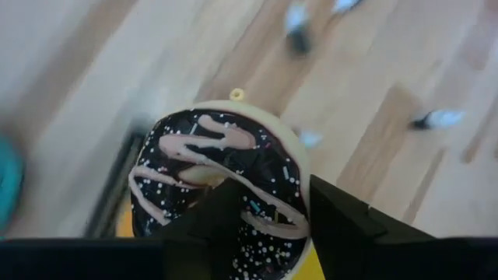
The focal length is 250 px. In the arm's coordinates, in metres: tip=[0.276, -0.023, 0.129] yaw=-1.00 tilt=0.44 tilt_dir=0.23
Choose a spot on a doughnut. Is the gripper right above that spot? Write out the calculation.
Doughnut: at (210, 168)
Going straight down, the gripper lands at: (273, 186)
Offset right in the picture ≈ -0.027 m
Offset up in the picture ≈ 0.008 m
Picture right, in the arm's axes = (cos(yaw), sin(yaw)) = (cos(-1.00), sin(-1.00)) = (0.540, -0.841)
Picture up, in the arm's axes = (-sin(yaw), cos(yaw)) = (0.841, 0.540)
Move = offset right * picture right + offset up * picture up = -0.027 * (0.540, -0.841) + 0.008 * (0.841, 0.540) = (-0.008, 0.027) m
Target = tip + move = (0.276, -0.023) + (-0.008, 0.027) = (0.268, 0.004) m
Length of the move = sqrt((-0.008)^2 + 0.027^2) = 0.028 m
Lined up (within 0.02 m)? 0.028 >= 0.02, so no
